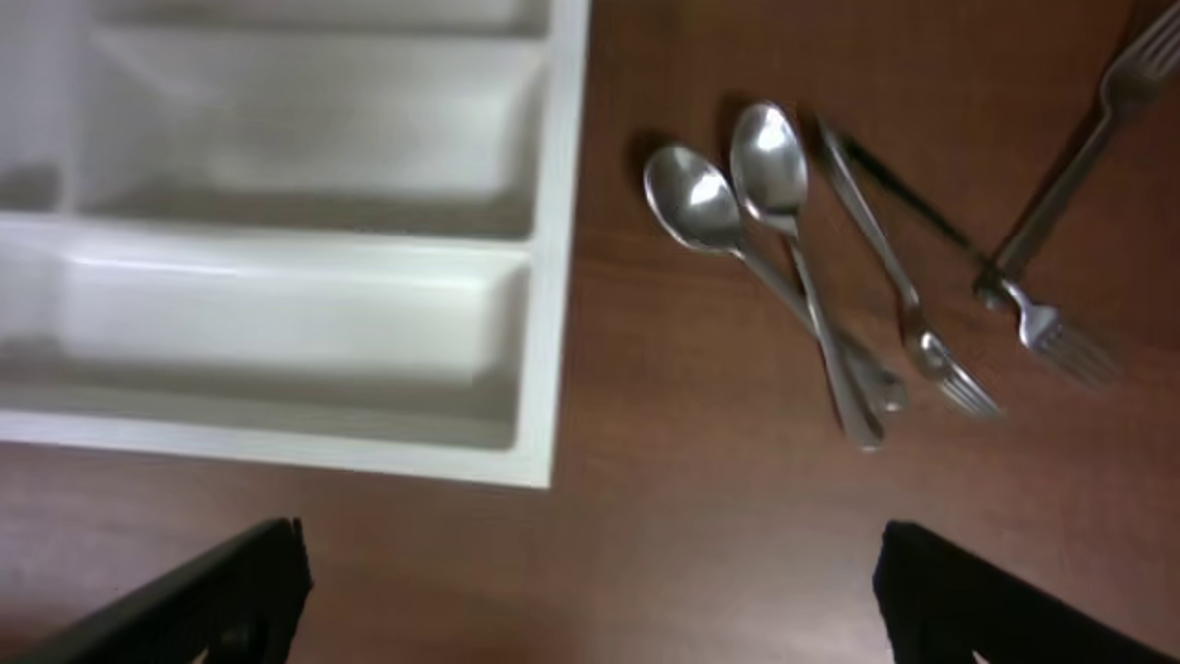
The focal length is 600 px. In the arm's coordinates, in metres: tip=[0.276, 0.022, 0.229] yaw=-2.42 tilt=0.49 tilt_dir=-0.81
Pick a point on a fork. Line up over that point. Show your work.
Fork: pixel (1145, 63)
Where the gripper would land: (595, 418)
Error right in the image ~ 0.304 m
Error up in the image ~ 0.200 m
Image right, in the arm's axes = (cos(yaw), sin(yaw)) = (cos(-2.42), sin(-2.42)) = (-0.751, -0.661)
Image up, in the arm's axes = (-sin(yaw), cos(yaw)) = (0.661, -0.751)
Move = error right * image right + error up * image up = 0.304 * (-0.751, -0.661) + 0.200 * (0.661, -0.751) = (-0.096, -0.351) m
Target = tip + move = (0.276, 0.022) + (-0.096, -0.351) = (0.180, -0.329) m
Distance to move = sqrt((-0.096)**2 + (-0.351)**2) = 0.364 m
Lined up to begin with (within 0.02 m)? 0.364 >= 0.02, so no
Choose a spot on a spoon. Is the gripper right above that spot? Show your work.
Spoon: pixel (690, 194)
Where the gripper would land: (595, 418)
Error right in the image ~ 0.051 m
Error up in the image ~ 0.124 m
Image right, in the arm's axes = (cos(yaw), sin(yaw)) = (cos(-2.42), sin(-2.42)) = (-0.751, -0.661)
Image up, in the arm's axes = (-sin(yaw), cos(yaw)) = (0.661, -0.751)
Move = error right * image right + error up * image up = 0.051 * (-0.751, -0.661) + 0.124 * (0.661, -0.751) = (0.044, -0.127) m
Target = tip + move = (0.276, 0.022) + (0.044, -0.127) = (0.320, -0.105) m
Distance to move = sqrt(0.044**2 + (-0.127)**2) = 0.134 m
Lined up (within 0.02 m)? 0.134 >= 0.02, so no
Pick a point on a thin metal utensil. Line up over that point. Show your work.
Thin metal utensil: pixel (935, 362)
Where the gripper would land: (595, 418)
Error right in the image ~ 0.187 m
Error up in the image ~ 0.033 m
Image right, in the arm's axes = (cos(yaw), sin(yaw)) = (cos(-2.42), sin(-2.42)) = (-0.751, -0.661)
Image up, in the arm's axes = (-sin(yaw), cos(yaw)) = (0.661, -0.751)
Move = error right * image right + error up * image up = 0.187 * (-0.751, -0.661) + 0.033 * (0.661, -0.751) = (-0.119, -0.148) m
Target = tip + move = (0.276, 0.022) + (-0.119, -0.148) = (0.157, -0.126) m
Distance to move = sqrt((-0.119)**2 + (-0.148)**2) = 0.190 m
Lined up to begin with (within 0.02 m)? 0.190 >= 0.02, so no
